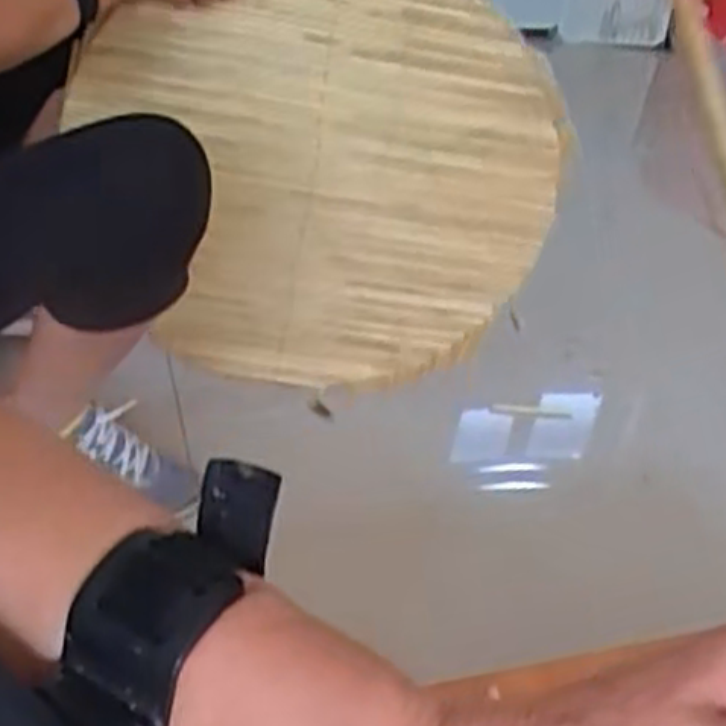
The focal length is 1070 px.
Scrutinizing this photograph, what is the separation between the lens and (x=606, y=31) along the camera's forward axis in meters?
2.65

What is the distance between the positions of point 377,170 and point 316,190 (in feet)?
0.22

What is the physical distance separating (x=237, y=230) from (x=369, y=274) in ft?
0.51

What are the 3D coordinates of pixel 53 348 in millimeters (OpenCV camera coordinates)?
(-271, -13, 928)

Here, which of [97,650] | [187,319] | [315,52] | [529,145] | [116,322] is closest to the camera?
[97,650]

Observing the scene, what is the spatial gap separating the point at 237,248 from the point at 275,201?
7.9 centimetres

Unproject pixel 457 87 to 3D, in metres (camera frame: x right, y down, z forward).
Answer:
(0.093, -0.270, 1.044)

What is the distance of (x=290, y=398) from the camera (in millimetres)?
1283

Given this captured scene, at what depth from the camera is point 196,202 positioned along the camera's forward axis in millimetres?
858

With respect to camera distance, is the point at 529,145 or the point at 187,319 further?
the point at 187,319

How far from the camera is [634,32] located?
8.896ft

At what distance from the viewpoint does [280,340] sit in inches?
48.72

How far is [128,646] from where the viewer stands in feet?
0.90

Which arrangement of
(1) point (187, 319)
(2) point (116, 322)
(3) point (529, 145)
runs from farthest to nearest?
(1) point (187, 319) → (3) point (529, 145) → (2) point (116, 322)

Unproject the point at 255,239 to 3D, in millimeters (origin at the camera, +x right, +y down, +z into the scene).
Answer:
(-116, -134, 1153)

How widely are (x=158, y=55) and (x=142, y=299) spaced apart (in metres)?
0.25

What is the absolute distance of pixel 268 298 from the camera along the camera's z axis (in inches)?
47.35

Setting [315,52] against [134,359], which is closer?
[315,52]

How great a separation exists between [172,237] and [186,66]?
0.20 metres

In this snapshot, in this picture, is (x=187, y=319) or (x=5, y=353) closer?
(x=5, y=353)

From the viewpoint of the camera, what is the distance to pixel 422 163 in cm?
110.2

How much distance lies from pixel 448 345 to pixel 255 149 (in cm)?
32.9

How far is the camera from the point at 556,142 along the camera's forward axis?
1091 mm
